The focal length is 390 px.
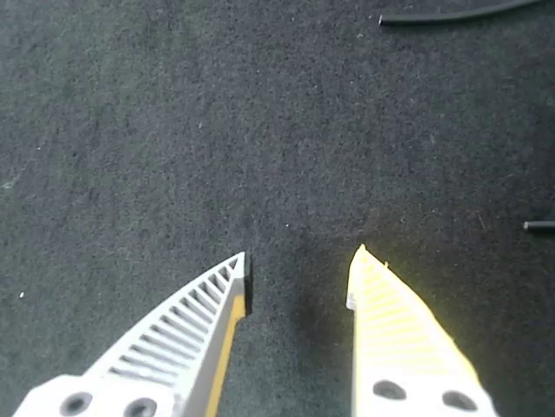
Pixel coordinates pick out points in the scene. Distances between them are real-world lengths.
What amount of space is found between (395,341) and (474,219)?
6.7 centimetres

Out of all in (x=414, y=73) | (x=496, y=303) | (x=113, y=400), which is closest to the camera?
(x=113, y=400)

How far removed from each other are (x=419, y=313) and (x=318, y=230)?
0.056 meters

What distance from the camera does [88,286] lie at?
16.3cm

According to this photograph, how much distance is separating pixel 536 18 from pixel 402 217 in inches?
3.47

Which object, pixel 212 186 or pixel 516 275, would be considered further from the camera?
pixel 212 186

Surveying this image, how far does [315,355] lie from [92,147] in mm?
128

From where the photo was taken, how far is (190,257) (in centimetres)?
15.5

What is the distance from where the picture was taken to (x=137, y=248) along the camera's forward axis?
0.528ft

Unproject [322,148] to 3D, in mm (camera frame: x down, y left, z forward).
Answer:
(-21, -20, 151)

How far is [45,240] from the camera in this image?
172mm

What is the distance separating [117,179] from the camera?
0.555ft

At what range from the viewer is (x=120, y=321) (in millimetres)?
157

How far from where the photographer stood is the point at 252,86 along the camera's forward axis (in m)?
0.163

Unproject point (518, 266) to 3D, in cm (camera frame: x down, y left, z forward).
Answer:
(2.0, -8.1, 12.9)

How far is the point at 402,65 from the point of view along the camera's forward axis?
15.1 centimetres

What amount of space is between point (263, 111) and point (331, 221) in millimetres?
53

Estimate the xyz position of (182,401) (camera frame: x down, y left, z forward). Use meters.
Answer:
(0.036, 0.016, 0.072)

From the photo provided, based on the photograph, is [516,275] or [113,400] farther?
[516,275]

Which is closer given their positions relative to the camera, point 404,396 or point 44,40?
point 404,396

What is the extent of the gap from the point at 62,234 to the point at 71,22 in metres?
0.103

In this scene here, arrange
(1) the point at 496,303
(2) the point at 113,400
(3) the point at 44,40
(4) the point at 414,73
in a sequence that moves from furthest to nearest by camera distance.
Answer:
1. (3) the point at 44,40
2. (4) the point at 414,73
3. (1) the point at 496,303
4. (2) the point at 113,400

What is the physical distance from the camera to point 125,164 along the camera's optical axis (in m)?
0.170
